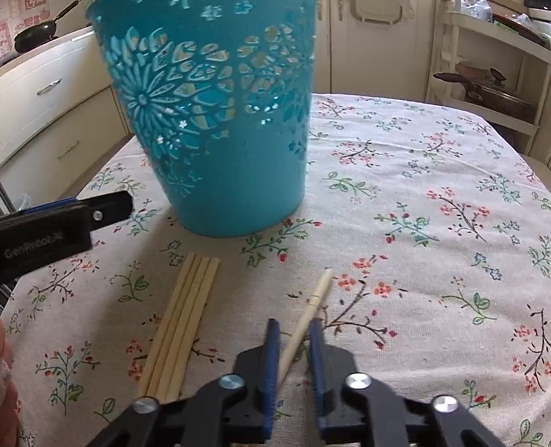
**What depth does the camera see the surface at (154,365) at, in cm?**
That's 11.4cm.

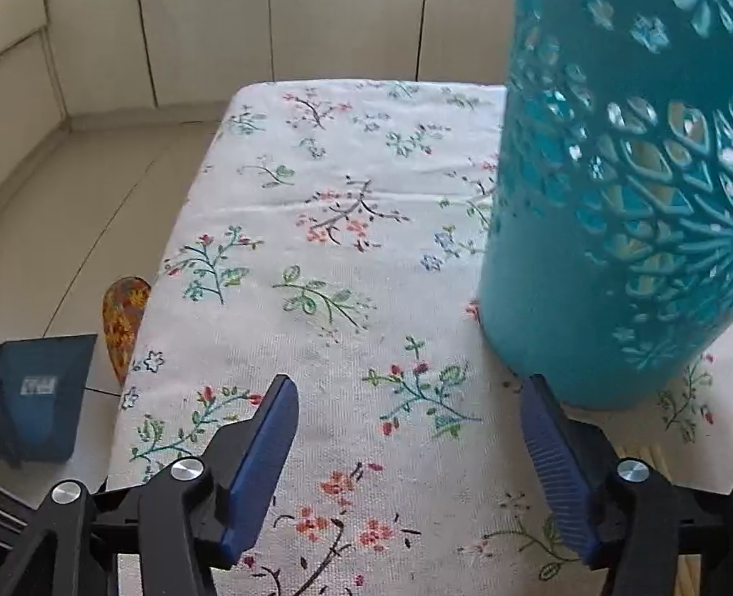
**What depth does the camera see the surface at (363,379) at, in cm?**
That's 15.9cm.

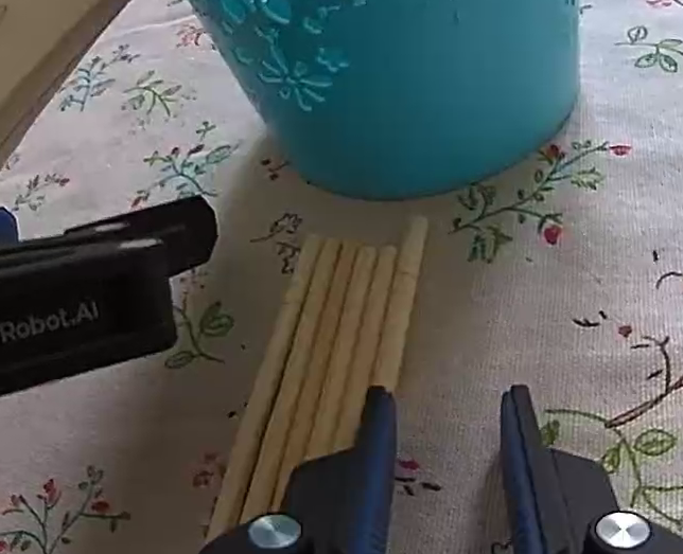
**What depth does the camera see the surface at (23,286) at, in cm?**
That's 9.7cm.

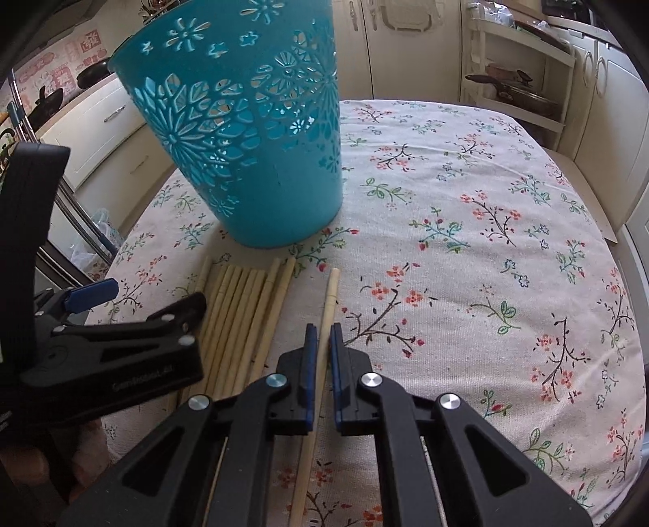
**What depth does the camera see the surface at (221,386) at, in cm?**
That's 11.8cm.

